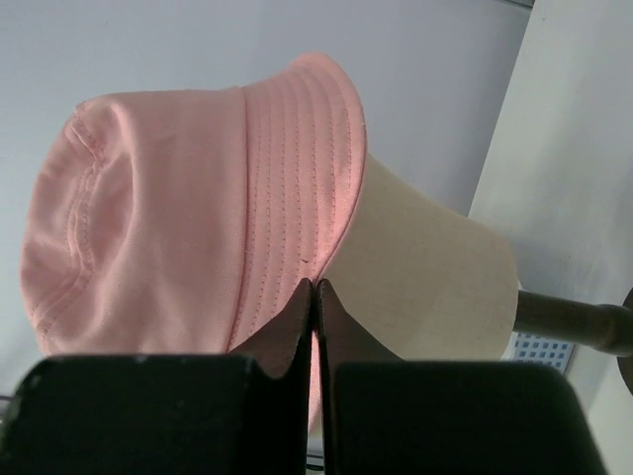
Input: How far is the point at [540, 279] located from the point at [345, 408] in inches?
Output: About 21.2 in.
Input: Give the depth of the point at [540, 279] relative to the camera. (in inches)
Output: About 19.4 in.
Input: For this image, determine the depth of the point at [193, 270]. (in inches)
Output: About 6.9 in.
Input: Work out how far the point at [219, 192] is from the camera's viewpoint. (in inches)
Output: About 7.1 in.
